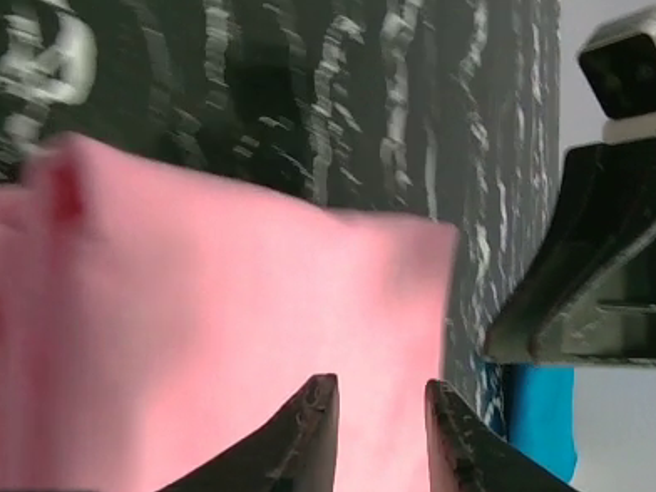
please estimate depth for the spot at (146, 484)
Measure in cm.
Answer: About 16.3 centimeters.
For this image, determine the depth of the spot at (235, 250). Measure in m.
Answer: About 0.187 meters.
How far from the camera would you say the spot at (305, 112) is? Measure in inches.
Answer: About 10.0 inches.
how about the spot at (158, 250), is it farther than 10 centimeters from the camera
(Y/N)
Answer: Y.
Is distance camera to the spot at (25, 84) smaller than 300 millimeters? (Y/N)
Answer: Y.
